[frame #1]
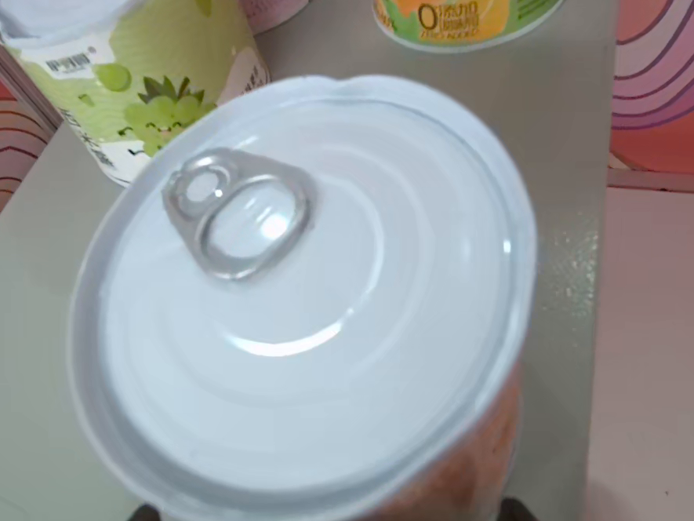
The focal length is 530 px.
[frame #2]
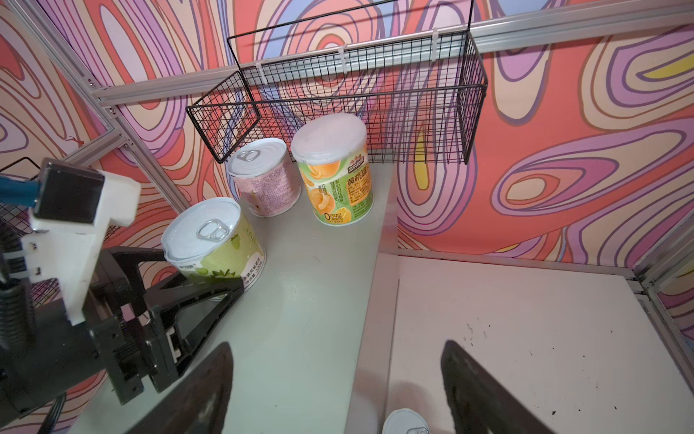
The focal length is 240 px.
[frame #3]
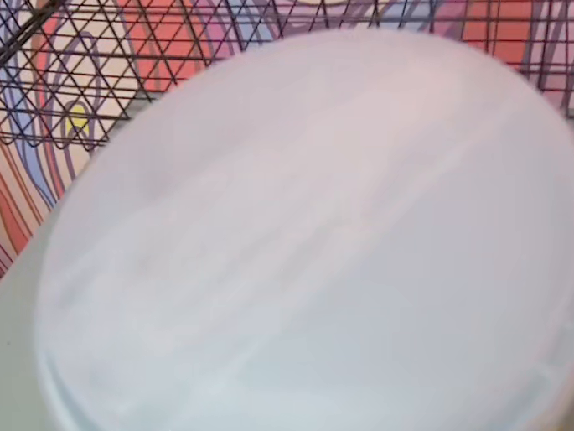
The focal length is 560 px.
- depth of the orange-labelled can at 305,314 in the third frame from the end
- About 7.9 cm from the camera.
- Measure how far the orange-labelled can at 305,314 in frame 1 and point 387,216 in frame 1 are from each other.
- Looks like 1.9 cm.
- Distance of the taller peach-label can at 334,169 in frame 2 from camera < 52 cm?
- Yes.
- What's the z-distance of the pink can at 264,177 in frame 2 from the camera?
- Depth: 27.3 cm.
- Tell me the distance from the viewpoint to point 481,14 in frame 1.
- 17.3 cm from the camera.
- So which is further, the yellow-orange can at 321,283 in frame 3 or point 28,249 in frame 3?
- Point 28,249 in frame 3 sits farther back.
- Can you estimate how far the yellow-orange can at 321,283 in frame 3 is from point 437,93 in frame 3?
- Straight line: 3.3 cm.
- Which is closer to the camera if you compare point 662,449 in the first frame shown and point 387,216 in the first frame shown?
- It's point 387,216 in the first frame shown.
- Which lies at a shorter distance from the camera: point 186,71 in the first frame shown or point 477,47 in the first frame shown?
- It looks like point 186,71 in the first frame shown is nearer.
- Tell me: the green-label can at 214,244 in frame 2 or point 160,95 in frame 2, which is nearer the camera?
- The green-label can at 214,244 in frame 2 is in front.
